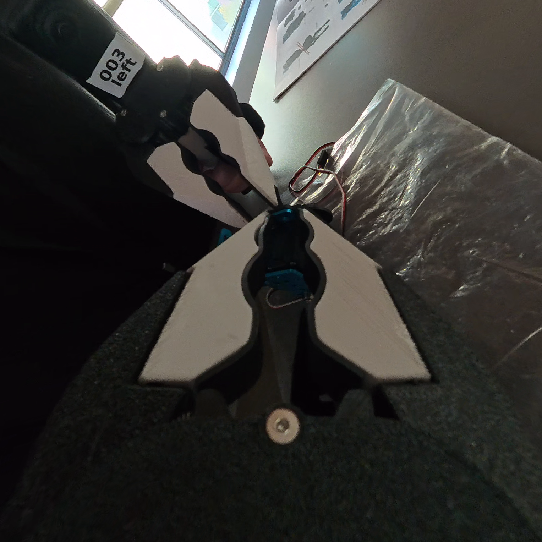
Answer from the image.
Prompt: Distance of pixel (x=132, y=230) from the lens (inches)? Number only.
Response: 11.5

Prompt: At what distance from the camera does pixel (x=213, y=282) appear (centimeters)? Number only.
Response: 9.1

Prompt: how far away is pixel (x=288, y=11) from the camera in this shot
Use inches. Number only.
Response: 16.5

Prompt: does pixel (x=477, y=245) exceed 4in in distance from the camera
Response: yes

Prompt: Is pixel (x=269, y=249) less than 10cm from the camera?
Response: no

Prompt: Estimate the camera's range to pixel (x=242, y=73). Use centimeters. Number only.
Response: 237.7

